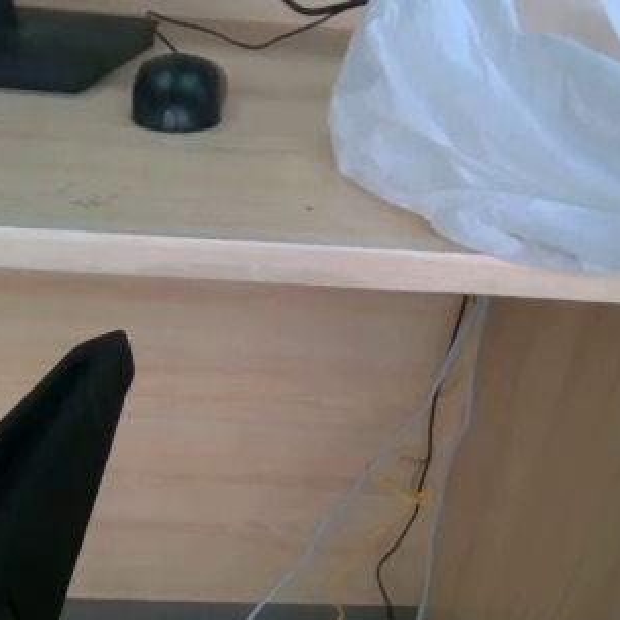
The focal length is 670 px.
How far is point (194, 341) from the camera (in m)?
0.84
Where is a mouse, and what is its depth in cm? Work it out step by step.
Location: (180, 84)
Endpoints: (133, 92), (225, 92)
Size in the image = 225 - 133 = 92 px
Real size: about 5.1 cm
Distance from the camera = focal length * real size / size in the image = 670 * 5.1 / 92 = 37.1 cm
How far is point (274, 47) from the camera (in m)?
0.53
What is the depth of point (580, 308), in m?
0.56
